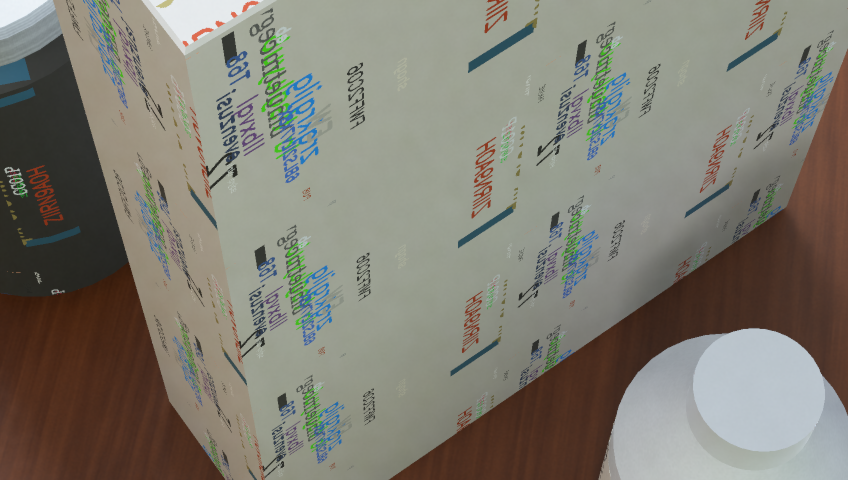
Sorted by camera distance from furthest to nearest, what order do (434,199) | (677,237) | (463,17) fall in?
1. (677,237)
2. (434,199)
3. (463,17)

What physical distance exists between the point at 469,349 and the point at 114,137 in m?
0.145

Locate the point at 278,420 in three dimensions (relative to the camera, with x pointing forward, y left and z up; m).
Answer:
(0.482, 0.035, -0.043)

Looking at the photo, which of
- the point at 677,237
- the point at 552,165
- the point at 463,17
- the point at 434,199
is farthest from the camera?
the point at 677,237

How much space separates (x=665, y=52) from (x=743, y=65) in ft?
0.151

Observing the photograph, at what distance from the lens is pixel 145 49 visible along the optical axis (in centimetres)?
34.5

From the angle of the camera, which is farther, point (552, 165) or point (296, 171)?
point (552, 165)

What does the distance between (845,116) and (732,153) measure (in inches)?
4.11

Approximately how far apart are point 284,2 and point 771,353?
18.2 centimetres

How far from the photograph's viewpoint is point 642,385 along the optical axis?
49.6 cm

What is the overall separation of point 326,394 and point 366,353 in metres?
0.015

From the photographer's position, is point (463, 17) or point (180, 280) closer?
point (463, 17)

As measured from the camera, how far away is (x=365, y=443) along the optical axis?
539 millimetres

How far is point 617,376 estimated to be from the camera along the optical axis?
595 millimetres

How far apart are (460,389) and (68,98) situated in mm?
133

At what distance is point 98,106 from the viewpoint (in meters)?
0.415

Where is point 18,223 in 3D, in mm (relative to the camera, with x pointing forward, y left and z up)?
(553, 111, 4)

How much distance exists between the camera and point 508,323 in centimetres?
53.5

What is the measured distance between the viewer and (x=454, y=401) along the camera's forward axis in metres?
0.560

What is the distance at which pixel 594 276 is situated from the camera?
55.1cm

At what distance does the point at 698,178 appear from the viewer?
540 mm

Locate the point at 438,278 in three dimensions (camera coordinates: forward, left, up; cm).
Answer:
(47.5, -0.3, -0.9)

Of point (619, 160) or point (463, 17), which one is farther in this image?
point (619, 160)
